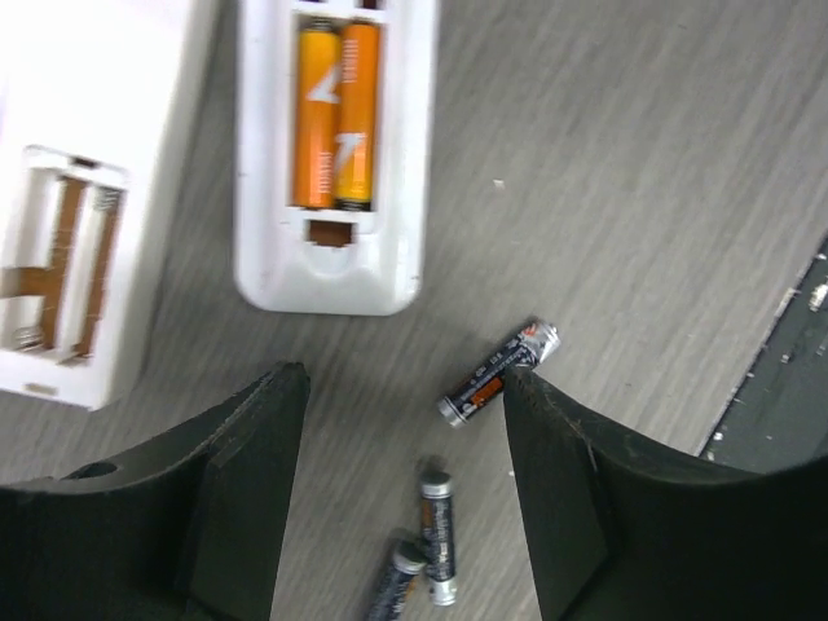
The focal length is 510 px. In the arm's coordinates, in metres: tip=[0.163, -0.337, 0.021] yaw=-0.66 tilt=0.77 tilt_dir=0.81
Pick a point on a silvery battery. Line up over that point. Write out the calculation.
Silvery battery: at (406, 563)
Spot straight below the gripper: (401, 369)
Gap right in the image ≈ 0.000 m
Gap up in the image ≈ -0.062 m
Image right, in the arm's axes = (cos(yaw), sin(yaw)) = (cos(-0.66), sin(-0.66)) = (0.790, -0.613)
Image up, in the arm's axes = (-sin(yaw), cos(yaw)) = (0.613, 0.790)
Move = gap right · image right + gap up · image up = 0.000 · (0.790, -0.613) + (-0.062) · (0.613, 0.790) = (-0.038, -0.049) m
Target = tip + move = (0.163, -0.337) + (-0.038, -0.049) = (0.125, -0.386) m
Length of the move = √((-0.038)² + (-0.049)²) = 0.062 m
Lined up to begin with (within 0.02 m)? 0.062 ≥ 0.02, so no
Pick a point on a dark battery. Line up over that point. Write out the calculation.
Dark battery: at (536, 342)
Spot straight below the gripper: (401, 369)
Gap right in the image ≈ 0.042 m
Gap up in the image ≈ 0.008 m
Image right, in the arm's axes = (cos(yaw), sin(yaw)) = (cos(-0.66), sin(-0.66)) = (0.790, -0.613)
Image up, in the arm's axes = (-sin(yaw), cos(yaw)) = (0.613, 0.790)
Move = gap right · image right + gap up · image up = 0.042 · (0.790, -0.613) + 0.008 · (0.613, 0.790) = (0.038, -0.019) m
Target = tip + move = (0.163, -0.337) + (0.038, -0.019) = (0.201, -0.356) m
Length of the move = √(0.038² + (-0.019)²) = 0.042 m
Lined up to begin with (within 0.02 m)? 0.042 ≥ 0.02, so no
